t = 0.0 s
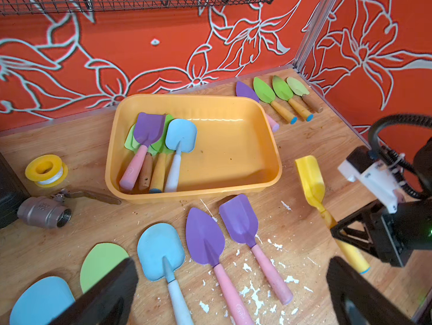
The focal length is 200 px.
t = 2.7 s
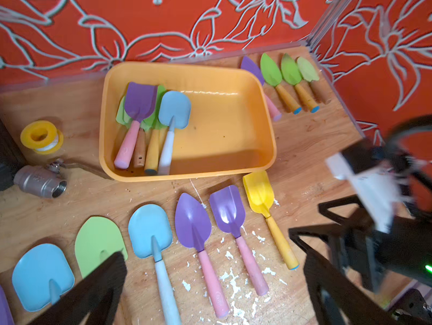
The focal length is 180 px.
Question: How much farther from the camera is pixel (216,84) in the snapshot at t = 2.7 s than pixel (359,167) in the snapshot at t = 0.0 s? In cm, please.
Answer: 20.0 cm

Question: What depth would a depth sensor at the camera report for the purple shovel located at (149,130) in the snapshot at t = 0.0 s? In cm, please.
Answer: 48.2 cm

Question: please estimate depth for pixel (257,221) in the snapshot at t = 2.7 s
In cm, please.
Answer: 42.0 cm

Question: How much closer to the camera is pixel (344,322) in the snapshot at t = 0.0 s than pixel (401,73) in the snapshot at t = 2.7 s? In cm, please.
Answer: 43.9 cm

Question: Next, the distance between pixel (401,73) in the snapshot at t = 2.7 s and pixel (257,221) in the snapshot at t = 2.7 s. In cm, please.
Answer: 57.5 cm

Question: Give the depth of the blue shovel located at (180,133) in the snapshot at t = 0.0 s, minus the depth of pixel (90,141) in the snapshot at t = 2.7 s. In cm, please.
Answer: 11.4 cm

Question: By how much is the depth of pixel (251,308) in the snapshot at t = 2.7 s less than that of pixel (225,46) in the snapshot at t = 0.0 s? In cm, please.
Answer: 24.0 cm

